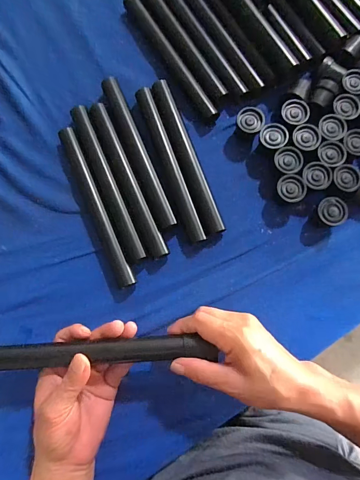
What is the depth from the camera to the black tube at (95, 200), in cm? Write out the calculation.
Edges: (62, 130), (128, 286)
Physical span across the view ≈ 21.9 cm
Span in the image = √((128 − 62)² + (286 − 130)²) = 169 px
Focal length ≈ 300 px
Distance from the camera = focal length × physical span / span in the image = 300 × 21.9 / 169 = 38.9 cm
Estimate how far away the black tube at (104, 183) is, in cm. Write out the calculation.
Edges: (75, 107), (138, 260)
Physical span across the view ≈ 21.5 cm
Span in the image = √((138 − 75)² + (260 − 107)²) = 165 px
Distance from the camera = focal length × physical span / span in the image = 300 × 21.5 / 165 = 39.1 cm
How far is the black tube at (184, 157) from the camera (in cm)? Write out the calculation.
Edges: (156, 82), (217, 233)
Physical span across the view ≈ 21.7 cm
Span in the image = √((217 − 156)² + (233 − 82)²) = 163 px
Distance from the camera = focal length × physical span / span in the image = 300 × 21.7 / 163 = 39.9 cm
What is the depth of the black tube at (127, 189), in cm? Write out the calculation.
Edges: (92, 105), (159, 257)
Physical span across the view ≈ 21.8 cm
Span in the image = √((159 − 92)² + (257 − 105)²) = 166 px
Distance from the camera = focal length × physical span / span in the image = 300 × 21.8 / 166 = 39.4 cm
